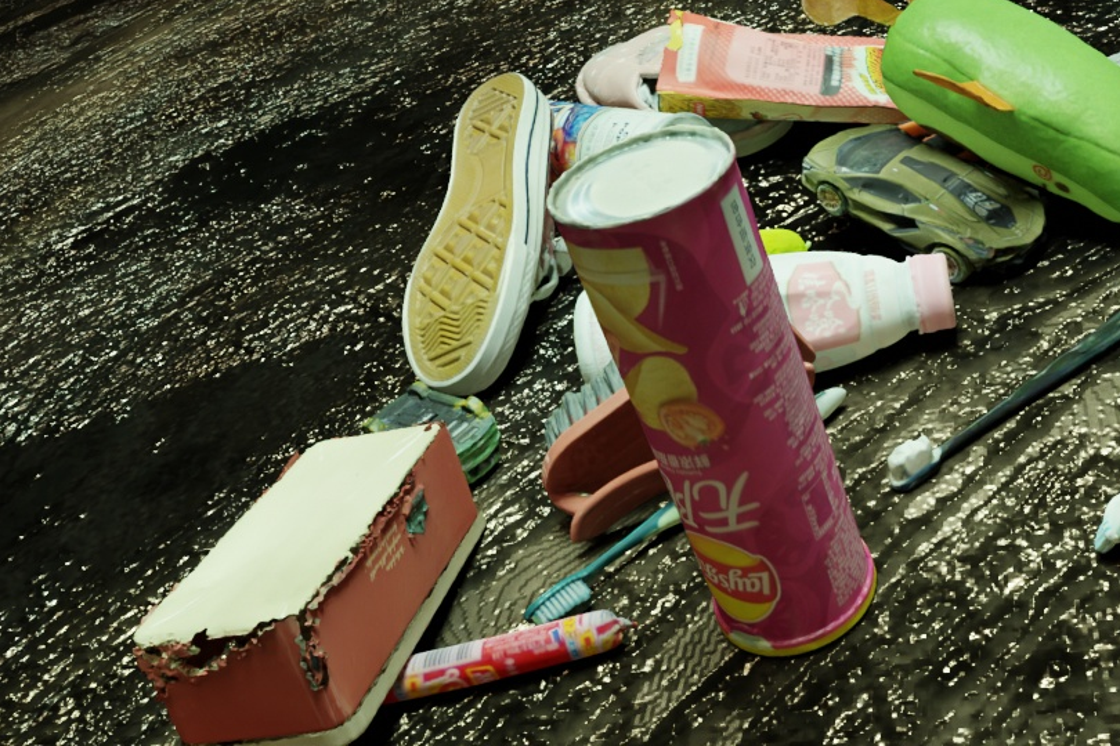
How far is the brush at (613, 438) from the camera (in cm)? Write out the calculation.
Edges: (550, 501), (796, 331)
Actual size across the view: about 14.3 cm
Size in the image = sqrt((796 - 550)^2 + (501 - 331)^2) = 299 px
Focal length: about 1270 px
Depth = focal length * actual size / size in the image = 1270 * 14.3 / 299 = 60.7 cm
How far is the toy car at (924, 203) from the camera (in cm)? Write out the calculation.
Edges: (818, 143), (1024, 253)
Actual size across the view: about 13.6 cm
Size in the image = sqrt((1024 - 818)^2 + (253 - 143)^2) = 234 px
Depth = focal length * actual size / size in the image = 1270 * 13.6 / 234 = 73.8 cm
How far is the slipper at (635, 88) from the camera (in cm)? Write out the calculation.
Edges: (589, 58), (792, 127)
Actual size across the view: about 17.1 cm
Size in the image = sqrt((792 - 589)^2 + (127 - 58)^2) = 214 px
Depth = focal length * actual size / size in the image = 1270 * 17.1 / 214 = 101.5 cm
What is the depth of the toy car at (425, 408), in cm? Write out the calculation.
Edges: (382, 407), (495, 464)
Actual size across the view: about 7.0 cm
Size in the image = sqrt((495 - 382)^2 + (464 - 407)^2) = 127 px
Depth = focal length * actual size / size in the image = 1270 * 7.0 / 127 = 70.0 cm
